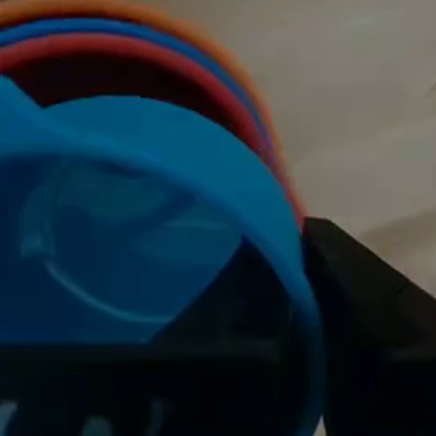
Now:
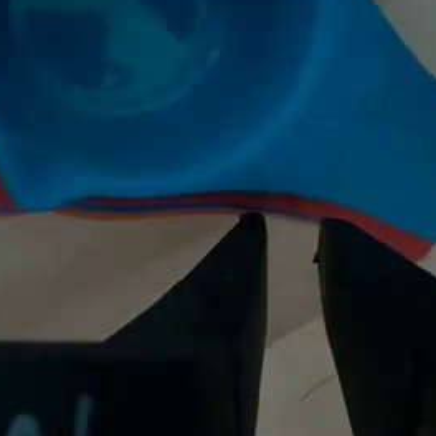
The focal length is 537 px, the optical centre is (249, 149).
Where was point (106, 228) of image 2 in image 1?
hidden
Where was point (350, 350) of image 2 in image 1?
on the gripper
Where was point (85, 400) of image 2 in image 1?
on the gripper
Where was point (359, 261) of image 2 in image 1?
on the gripper
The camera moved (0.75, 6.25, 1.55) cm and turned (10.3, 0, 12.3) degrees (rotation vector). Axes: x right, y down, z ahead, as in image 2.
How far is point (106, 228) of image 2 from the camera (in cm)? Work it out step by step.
Match in image 1: hidden, so can't triangulate
Estimated depth ≈ 15.5 cm
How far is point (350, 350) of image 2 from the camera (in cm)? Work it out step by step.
Match in image 1: it moves with the camera, so can't triangulate
Estimated depth ≈ 8.2 cm
